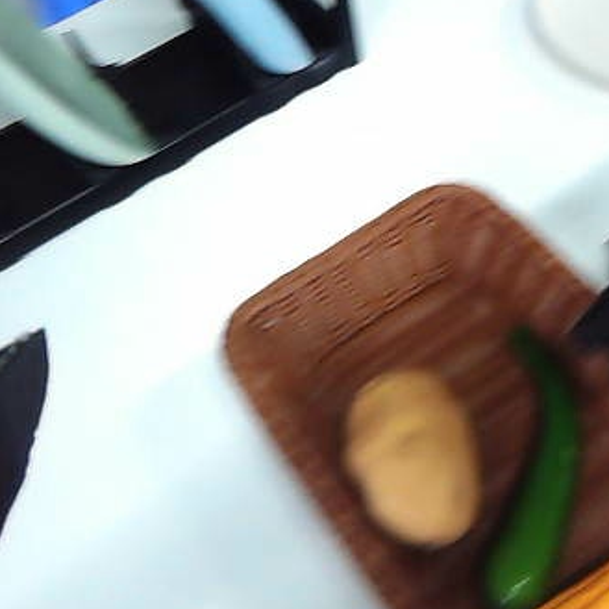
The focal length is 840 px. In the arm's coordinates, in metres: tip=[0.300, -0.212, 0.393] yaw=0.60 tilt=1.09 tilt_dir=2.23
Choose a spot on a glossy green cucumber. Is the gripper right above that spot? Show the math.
Glossy green cucumber: at (541, 474)
Where the gripper would land: below the picture
Error right in the picture ≈ 0.068 m
Error up in the picture ≈ 0.113 m
Picture right, in the arm's axes = (cos(yaw), sin(yaw)) = (cos(0.60), sin(0.60)) = (0.825, 0.565)
Picture up, in the arm's axes = (-sin(yaw), cos(yaw)) = (-0.565, 0.825)
Move = error right * picture right + error up * picture up = 0.068 * (0.825, 0.565) + 0.113 * (-0.565, 0.825) = (-0.008, 0.132) m
Target = tip + move = (0.300, -0.212) + (-0.008, 0.132) = (0.292, -0.080) m
Length of the move = sqrt((-0.008)^2 + 0.132^2) = 0.132 m
Lined up (within 0.02 m)? 0.132 >= 0.02, so no
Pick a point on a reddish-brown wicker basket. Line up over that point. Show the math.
Reddish-brown wicker basket: at (376, 298)
Where the gripper would land: below the picture
Error right in the picture ≈ -0.015 m
Error up in the picture ≈ 0.237 m
Picture right, in the arm's axes = (cos(yaw), sin(yaw)) = (cos(0.60), sin(0.60)) = (0.825, 0.565)
Picture up, in the arm's axes = (-sin(yaw), cos(yaw)) = (-0.565, 0.825)
Move = error right * picture right + error up * picture up = -0.015 * (0.825, 0.565) + 0.237 * (-0.565, 0.825) = (-0.146, 0.187) m
Target = tip + move = (0.300, -0.212) + (-0.146, 0.187) = (0.154, -0.025) m
Length of the move = sqrt((-0.146)^2 + 0.187^2) = 0.237 m
Lined up already (within 0.02 m)? 0.237 >= 0.02, so no
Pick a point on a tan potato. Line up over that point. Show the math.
Tan potato: at (411, 459)
Where the gripper would land: below the picture
Error right in the picture ≈ 0.002 m
Error up in the picture ≈ 0.109 m
Picture right, in the arm's axes = (cos(yaw), sin(yaw)) = (cos(0.60), sin(0.60)) = (0.825, 0.565)
Picture up, in the arm's axes = (-sin(yaw), cos(yaw)) = (-0.565, 0.825)
Move = error right * picture right + error up * picture up = 0.002 * (0.825, 0.565) + 0.109 * (-0.565, 0.825) = (-0.060, 0.091) m
Target = tip + move = (0.300, -0.212) + (-0.060, 0.091) = (0.240, -0.121) m
Length of the move = sqrt((-0.060)^2 + 0.091^2) = 0.109 m
Lined up already (within 0.02 m)? 0.109 >= 0.02, so no
